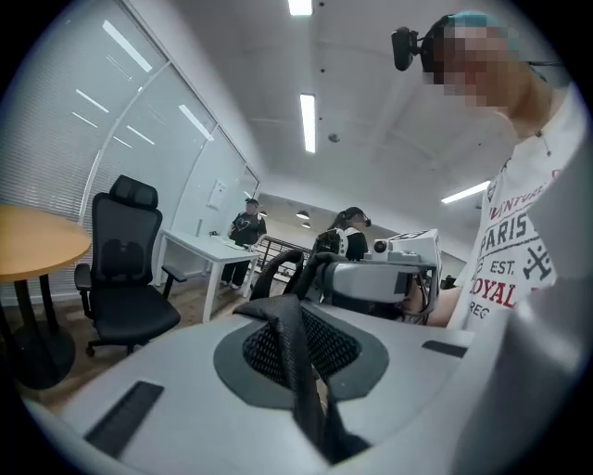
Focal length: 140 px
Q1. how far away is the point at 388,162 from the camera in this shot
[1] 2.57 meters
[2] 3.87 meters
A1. [1] 2.57 meters

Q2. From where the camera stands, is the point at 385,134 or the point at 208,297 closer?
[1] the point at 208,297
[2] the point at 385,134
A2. [1] the point at 208,297

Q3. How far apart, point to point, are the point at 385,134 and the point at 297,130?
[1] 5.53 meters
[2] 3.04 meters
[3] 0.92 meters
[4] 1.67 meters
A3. [4] 1.67 meters

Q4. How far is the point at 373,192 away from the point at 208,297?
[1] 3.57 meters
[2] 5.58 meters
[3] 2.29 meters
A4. [1] 3.57 meters

